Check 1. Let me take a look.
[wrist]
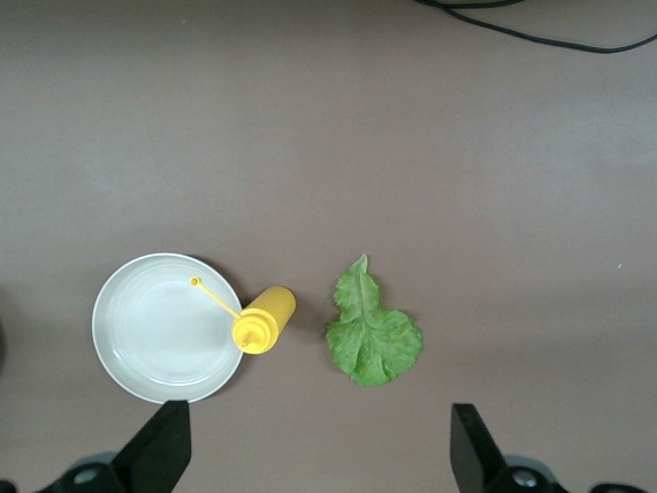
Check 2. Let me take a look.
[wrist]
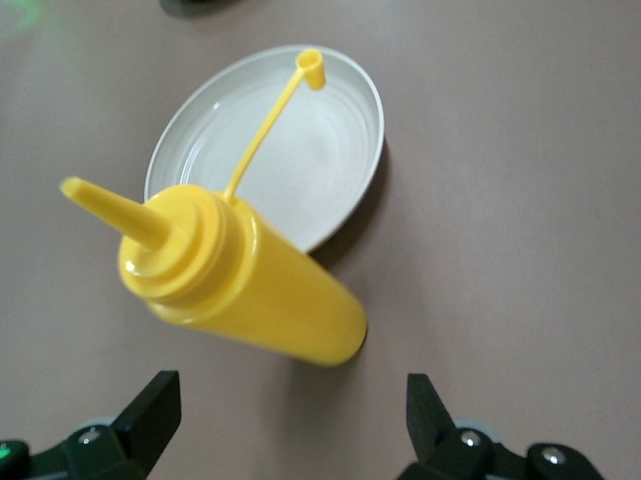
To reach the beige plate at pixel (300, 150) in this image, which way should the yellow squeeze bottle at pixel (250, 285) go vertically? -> Up
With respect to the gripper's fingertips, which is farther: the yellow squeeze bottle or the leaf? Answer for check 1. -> The leaf
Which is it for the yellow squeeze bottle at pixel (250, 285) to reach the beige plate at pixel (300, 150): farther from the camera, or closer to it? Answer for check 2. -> Farther
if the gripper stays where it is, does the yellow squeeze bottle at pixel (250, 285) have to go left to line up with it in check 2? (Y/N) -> N
